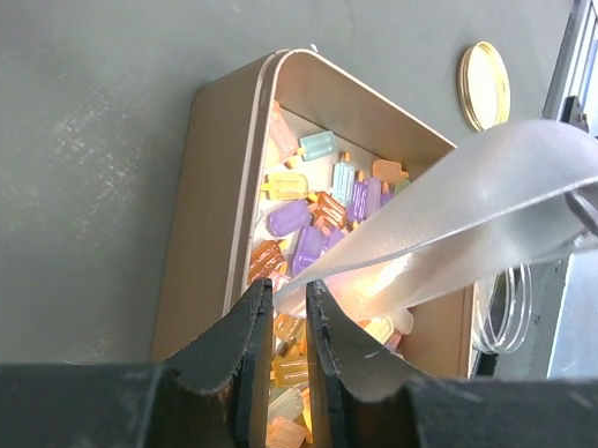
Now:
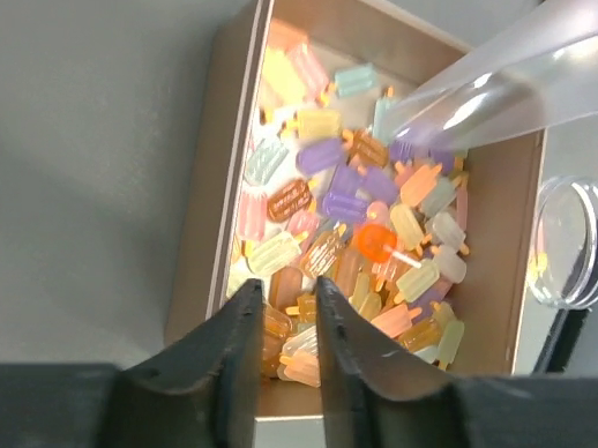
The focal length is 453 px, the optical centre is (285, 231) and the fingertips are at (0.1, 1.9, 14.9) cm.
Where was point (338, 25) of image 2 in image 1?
[303, 96]
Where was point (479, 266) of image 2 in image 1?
[424, 318]
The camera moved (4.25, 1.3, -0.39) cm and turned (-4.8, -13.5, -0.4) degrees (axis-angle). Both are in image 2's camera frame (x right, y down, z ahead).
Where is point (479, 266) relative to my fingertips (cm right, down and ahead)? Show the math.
Match in image 1: (424, 318)
Lens distortion: small
With the camera's turn undone = (424, 318) rotated by (4.8, 13.5, 0.4) degrees = (549, 288)
Shift in x = 549 - 479 = 70 px
Pixels from centre = 549 - 285 = 264 px
Depth = (focal length × move right - pixels from centre × move ahead) / shift = (453 × 4.25 - 264 × (-0.39)) / 70 = (1925.25 - (-102.96)) / 70 = 2028.21 / 70 = 29.0 cm
Right of the camera ≈ 12.6 cm
Down from the camera ≈ 2.2 cm
Offset = (right, down, depth) - fingertips = (12.6, 2.2, 29.0) - (0.1, 1.9, 14.9) = (12.5, 0.3, 14.1) cm
Would closing now pinch that exact spot? no
